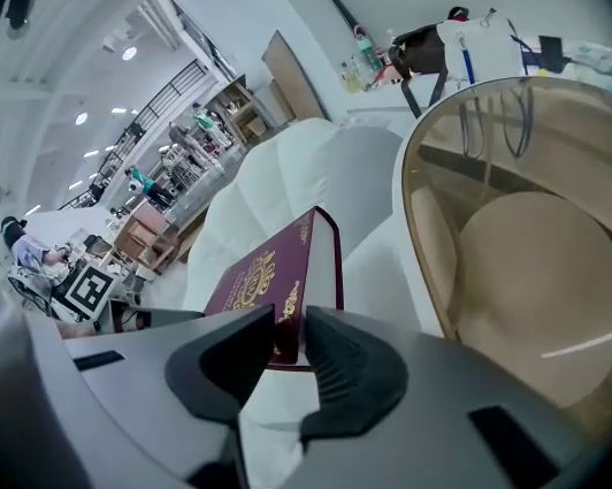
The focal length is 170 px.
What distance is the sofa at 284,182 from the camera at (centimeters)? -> 56.6 cm.
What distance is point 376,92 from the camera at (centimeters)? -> 62.4 cm.
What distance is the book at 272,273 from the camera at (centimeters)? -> 14.6 cm.
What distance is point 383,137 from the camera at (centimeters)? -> 29.8 cm.
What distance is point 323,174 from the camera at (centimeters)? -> 45.2 cm.
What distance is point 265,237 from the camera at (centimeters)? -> 67.2 cm.
